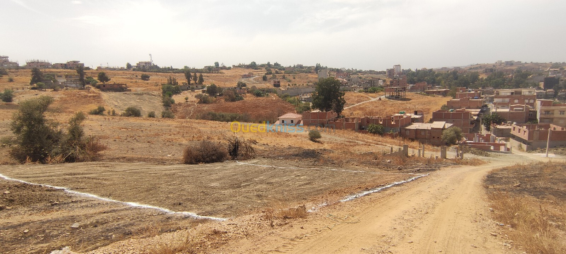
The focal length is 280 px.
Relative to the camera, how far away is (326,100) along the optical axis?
48.6 m

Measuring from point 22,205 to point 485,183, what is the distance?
569 inches

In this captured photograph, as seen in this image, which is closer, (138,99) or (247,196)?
(247,196)

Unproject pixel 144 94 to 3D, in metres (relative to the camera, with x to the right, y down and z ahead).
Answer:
(-31.93, -7.40, 64.50)

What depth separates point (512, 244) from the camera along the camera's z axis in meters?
5.41

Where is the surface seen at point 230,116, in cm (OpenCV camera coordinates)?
(-822, -170, 4359)

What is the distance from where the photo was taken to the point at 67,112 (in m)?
37.2

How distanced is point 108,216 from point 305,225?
4.54m

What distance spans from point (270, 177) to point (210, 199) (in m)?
3.21

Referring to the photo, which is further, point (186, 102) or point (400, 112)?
point (186, 102)

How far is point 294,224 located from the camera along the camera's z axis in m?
6.18

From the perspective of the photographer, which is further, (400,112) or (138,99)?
(138,99)

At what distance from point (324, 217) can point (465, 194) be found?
549cm

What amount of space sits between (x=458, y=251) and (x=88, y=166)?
1288cm

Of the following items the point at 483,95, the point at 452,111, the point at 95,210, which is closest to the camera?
the point at 95,210

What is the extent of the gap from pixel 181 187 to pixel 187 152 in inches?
184

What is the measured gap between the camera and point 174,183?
9.58m

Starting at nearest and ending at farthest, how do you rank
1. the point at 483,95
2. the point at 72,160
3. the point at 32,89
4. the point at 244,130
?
the point at 72,160 < the point at 244,130 < the point at 32,89 < the point at 483,95

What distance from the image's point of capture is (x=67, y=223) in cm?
596

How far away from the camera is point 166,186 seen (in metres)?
9.21

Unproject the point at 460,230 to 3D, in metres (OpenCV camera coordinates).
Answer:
(3.85, 2.25, 6.08)

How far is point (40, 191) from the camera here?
25.4 ft

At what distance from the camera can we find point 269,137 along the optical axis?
2558 centimetres
